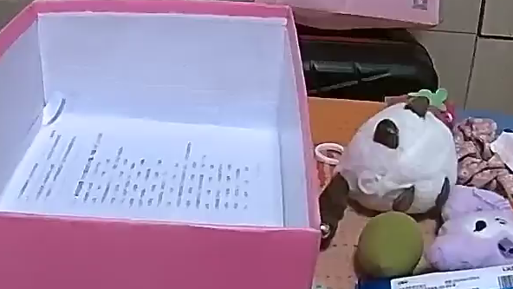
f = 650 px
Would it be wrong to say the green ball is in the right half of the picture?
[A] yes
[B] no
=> [B] no
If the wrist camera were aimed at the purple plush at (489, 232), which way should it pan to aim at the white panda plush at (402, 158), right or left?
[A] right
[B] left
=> [B] left
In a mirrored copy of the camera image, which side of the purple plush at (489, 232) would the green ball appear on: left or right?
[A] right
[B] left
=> [A] right
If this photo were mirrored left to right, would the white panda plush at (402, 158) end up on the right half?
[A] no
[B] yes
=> [A] no
